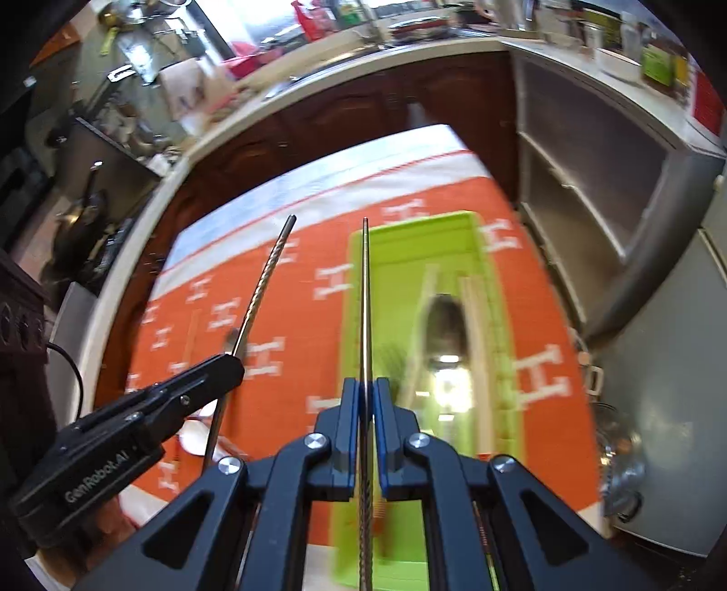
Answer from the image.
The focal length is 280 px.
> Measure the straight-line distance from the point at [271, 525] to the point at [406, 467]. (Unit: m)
Approx. 0.042 m.
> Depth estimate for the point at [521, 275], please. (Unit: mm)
Approx. 229 mm.
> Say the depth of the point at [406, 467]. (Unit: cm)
Approx. 7.2 cm.
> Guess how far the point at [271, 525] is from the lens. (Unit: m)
Approx. 0.045 m.
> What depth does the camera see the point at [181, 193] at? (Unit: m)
Approx. 0.685 m.
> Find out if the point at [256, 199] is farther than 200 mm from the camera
Yep.
